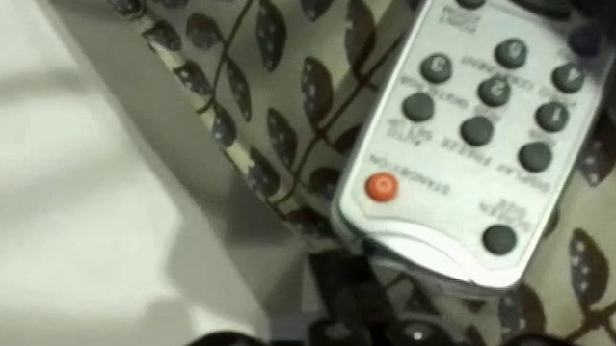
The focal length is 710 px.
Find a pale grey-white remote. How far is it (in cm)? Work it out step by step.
Location: (473, 103)
Opposite edges: (403, 48), (589, 131)
Size in pixels = sqrt((589 - 403)**2 + (131 - 48)**2) = 204 px
True size ~ 4.6 cm
Depth = focal length * true size / size in pixels = 710 * 4.6 / 204 = 16.0 cm
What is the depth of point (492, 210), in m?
0.156
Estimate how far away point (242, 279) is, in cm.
29.6
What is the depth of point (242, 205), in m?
0.304
